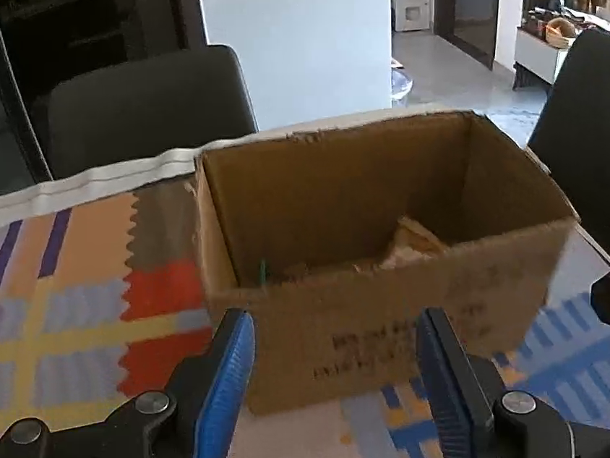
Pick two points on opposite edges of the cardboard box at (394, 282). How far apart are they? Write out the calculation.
Physical size: about 19.7 cm
Opposite edges: (365, 124), (412, 375)
Size in pixels = sqrt((412 - 365)^2 + (375 - 124)^2) = 255 px
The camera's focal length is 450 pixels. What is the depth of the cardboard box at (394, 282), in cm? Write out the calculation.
Distance = focal length * physical size / size in pixels = 450 * 19.7 / 255 = 34.8 cm
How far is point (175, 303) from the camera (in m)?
0.41
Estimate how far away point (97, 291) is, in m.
0.42
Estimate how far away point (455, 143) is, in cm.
37.0
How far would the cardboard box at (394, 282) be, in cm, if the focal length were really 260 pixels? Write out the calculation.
Distance = focal length * physical size / size in pixels = 260 * 19.7 / 255 = 20.1 cm
